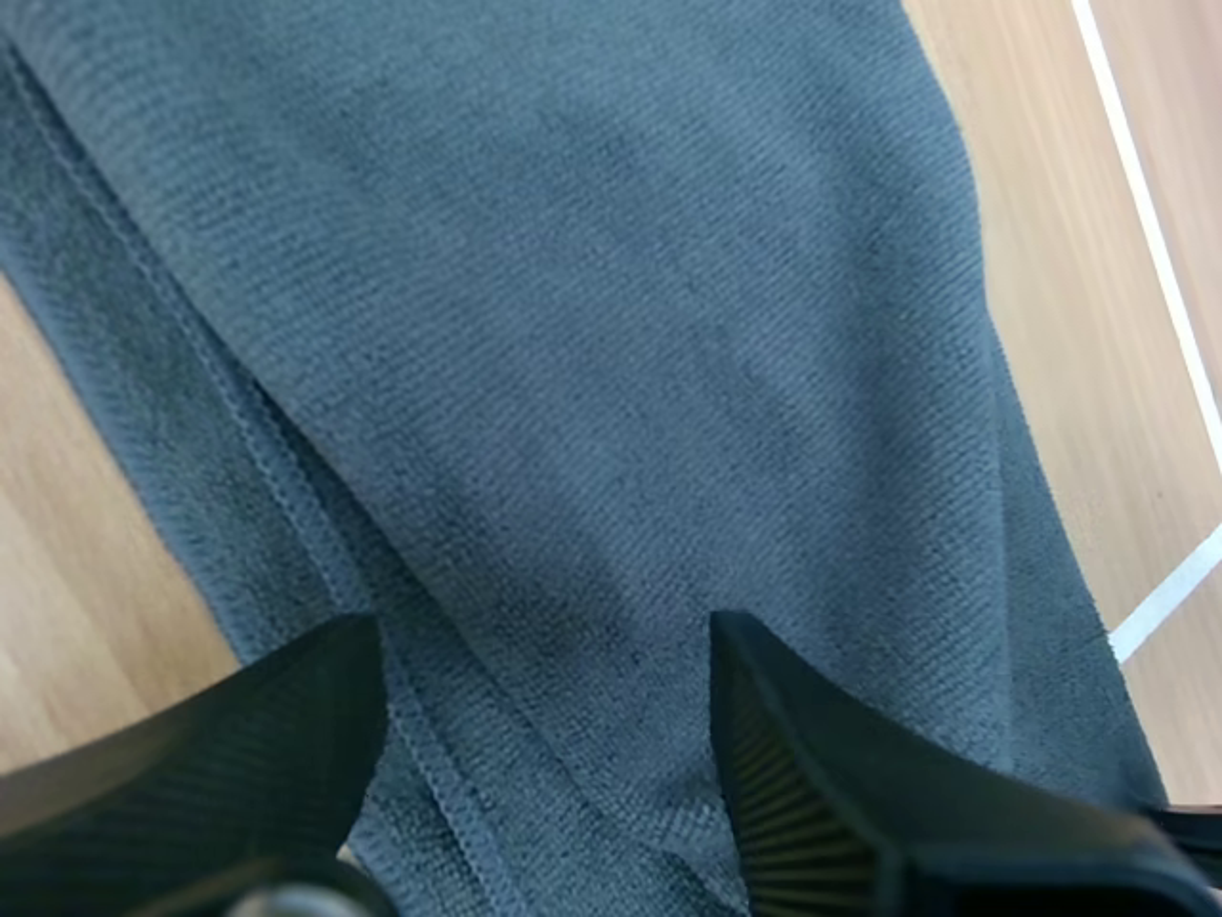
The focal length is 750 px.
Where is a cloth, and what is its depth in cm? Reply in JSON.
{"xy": [575, 344], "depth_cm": 14.3}
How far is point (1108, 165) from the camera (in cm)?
27.8
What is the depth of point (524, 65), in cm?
14.3
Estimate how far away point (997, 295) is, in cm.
23.6
